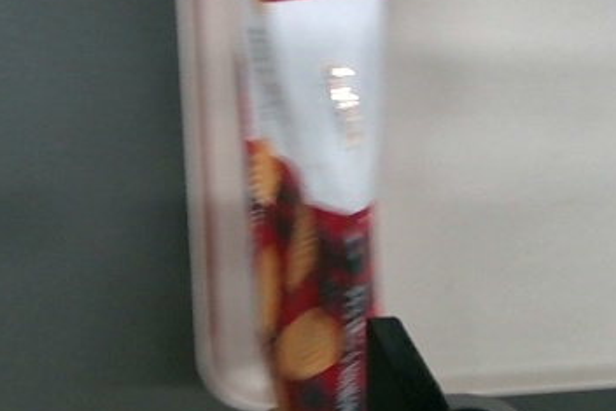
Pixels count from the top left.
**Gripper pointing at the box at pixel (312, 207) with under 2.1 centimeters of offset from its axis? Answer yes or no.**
No.

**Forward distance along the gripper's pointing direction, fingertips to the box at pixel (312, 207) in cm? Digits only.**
8.0

